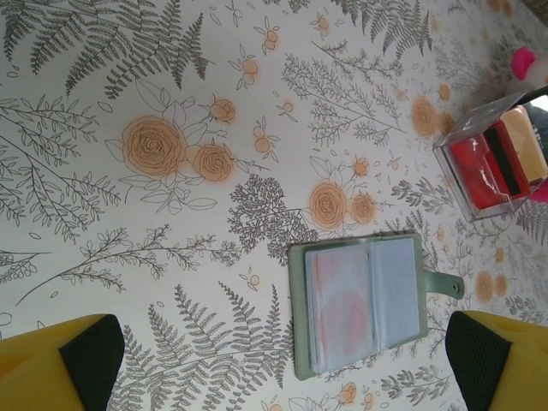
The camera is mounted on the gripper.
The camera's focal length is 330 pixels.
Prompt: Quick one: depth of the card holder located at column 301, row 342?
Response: 26 cm.

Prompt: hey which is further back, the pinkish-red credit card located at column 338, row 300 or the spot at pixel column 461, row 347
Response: The pinkish-red credit card located at column 338, row 300.

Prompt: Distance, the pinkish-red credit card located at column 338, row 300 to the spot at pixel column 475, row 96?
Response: 34 cm.

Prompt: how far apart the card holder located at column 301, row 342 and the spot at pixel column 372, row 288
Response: 8 cm.

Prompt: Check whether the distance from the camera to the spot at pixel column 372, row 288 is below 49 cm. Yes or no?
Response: Yes.

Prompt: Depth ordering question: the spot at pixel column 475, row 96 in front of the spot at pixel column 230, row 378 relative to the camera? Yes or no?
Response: No.

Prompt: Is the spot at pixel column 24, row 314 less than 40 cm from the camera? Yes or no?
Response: Yes.

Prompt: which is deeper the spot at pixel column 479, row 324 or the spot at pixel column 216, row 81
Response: The spot at pixel column 216, row 81.

